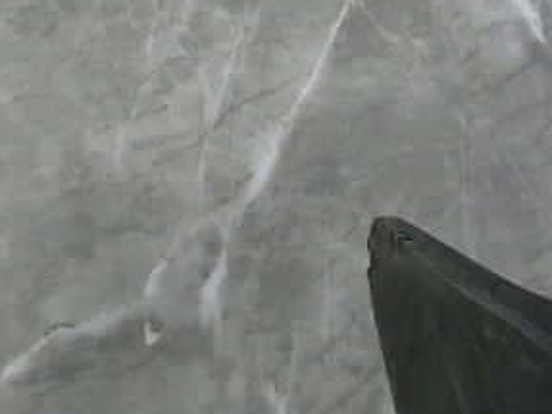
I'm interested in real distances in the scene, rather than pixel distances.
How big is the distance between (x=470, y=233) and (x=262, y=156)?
0.061 meters

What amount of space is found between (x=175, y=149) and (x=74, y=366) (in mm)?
68

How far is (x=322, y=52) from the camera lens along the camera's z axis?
0.263 m

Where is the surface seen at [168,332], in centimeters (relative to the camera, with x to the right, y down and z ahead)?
(-2.9, 3.2, 21.8)

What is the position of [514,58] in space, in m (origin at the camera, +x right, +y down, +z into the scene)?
(0.074, -0.047, 0.273)

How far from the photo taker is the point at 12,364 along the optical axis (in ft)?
0.683

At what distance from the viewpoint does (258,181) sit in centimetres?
24.1

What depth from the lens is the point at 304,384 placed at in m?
0.219

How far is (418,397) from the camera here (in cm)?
12.9

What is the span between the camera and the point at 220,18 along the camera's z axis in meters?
0.263

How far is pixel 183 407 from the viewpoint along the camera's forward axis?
0.693 feet

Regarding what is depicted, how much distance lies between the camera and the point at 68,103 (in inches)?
9.53

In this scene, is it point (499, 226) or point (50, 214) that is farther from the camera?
point (499, 226)

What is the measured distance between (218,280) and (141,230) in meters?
0.025

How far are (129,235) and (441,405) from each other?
4.98 inches

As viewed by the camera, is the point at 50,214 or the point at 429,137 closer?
the point at 50,214

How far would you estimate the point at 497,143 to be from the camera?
0.258 m

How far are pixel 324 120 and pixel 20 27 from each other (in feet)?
0.324

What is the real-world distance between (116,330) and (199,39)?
0.315ft

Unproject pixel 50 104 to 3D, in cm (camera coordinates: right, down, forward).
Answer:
(-6.7, -3.0, 24.1)
